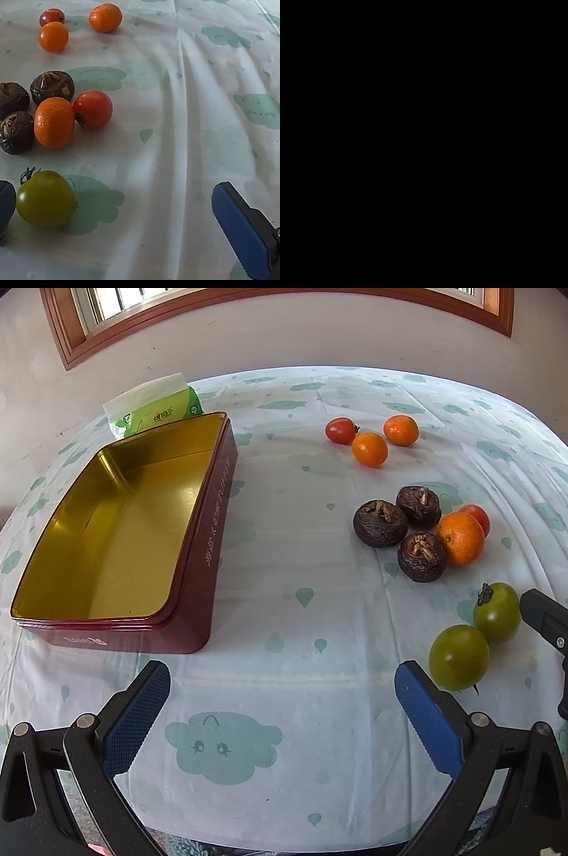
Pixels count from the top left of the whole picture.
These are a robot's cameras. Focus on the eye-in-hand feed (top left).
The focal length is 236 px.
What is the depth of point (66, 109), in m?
0.164
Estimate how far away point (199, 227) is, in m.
0.138
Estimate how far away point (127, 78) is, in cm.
22.9
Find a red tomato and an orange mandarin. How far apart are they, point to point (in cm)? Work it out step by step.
Red tomato: at (93, 108), depth ≈ 17.6 cm
Orange mandarin: at (54, 123), depth ≈ 15.8 cm
Offset across the image ≈ 2.8 cm
Depth offset = 17.6 - 15.8 = 1.8 cm
Total distance = √(offset across the image² + depth offset²) = √(2.8² + 1.8²) = 3.3 cm
